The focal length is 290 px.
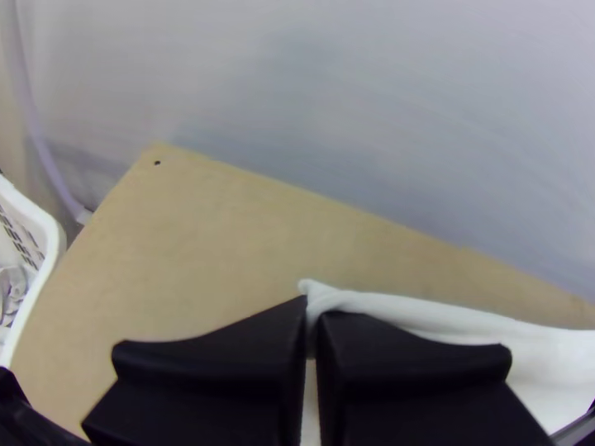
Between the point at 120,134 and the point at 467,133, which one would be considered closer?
the point at 467,133

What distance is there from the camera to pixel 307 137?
28.8cm

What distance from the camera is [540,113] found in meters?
0.18

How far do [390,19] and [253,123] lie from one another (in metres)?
0.18

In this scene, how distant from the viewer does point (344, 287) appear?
216mm

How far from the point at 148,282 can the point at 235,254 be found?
0.07 m

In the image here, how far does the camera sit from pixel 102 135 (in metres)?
0.37

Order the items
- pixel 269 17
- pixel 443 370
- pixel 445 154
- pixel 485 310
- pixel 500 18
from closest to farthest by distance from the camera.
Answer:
pixel 443 370, pixel 500 18, pixel 269 17, pixel 485 310, pixel 445 154

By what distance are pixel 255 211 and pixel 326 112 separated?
0.383 ft

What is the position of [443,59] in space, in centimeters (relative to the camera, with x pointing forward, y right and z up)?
(18.5, 11.9, 13.7)

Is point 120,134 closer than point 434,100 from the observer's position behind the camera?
No

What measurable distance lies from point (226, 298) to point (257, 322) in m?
0.14

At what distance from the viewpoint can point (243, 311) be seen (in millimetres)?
192

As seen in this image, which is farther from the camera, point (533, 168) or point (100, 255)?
point (533, 168)

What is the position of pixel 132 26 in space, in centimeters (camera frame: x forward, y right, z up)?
(22.0, -18.5, 21.7)

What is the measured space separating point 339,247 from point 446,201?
151 millimetres

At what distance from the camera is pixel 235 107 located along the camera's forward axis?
0.28m

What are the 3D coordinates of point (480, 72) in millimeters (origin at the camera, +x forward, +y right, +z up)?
(179, 153, 129)

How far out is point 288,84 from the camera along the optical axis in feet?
0.81

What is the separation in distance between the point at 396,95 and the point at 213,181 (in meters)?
0.18

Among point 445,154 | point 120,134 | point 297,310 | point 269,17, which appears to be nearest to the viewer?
point 297,310

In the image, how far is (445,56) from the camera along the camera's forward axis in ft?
0.60

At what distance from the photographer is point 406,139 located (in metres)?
0.26
